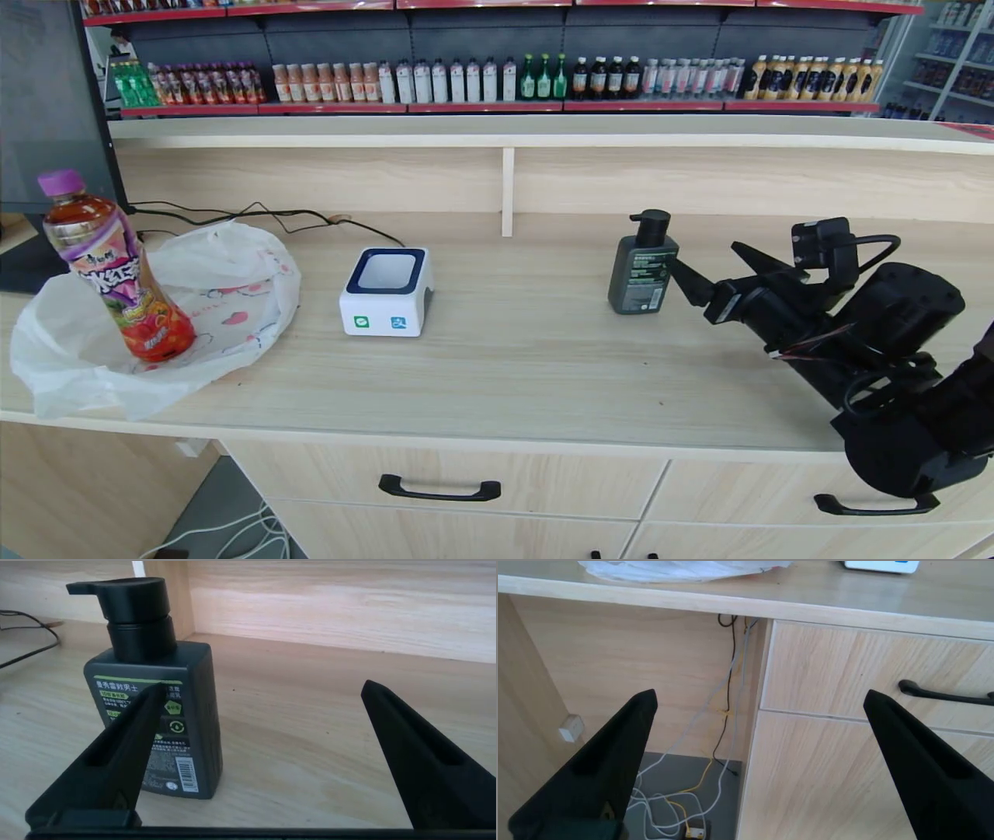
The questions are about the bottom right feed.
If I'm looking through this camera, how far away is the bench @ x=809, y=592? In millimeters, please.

Roughly 280 millimeters

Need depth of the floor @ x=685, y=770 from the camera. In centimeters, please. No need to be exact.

Roughly 119 centimeters

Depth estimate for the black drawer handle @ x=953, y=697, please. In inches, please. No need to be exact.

Roughly 11 inches

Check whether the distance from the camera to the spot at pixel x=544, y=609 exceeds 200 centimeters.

No

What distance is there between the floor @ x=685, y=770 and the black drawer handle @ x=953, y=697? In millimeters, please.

Roughly 1071 millimeters

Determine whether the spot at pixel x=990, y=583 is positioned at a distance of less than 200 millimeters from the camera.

No

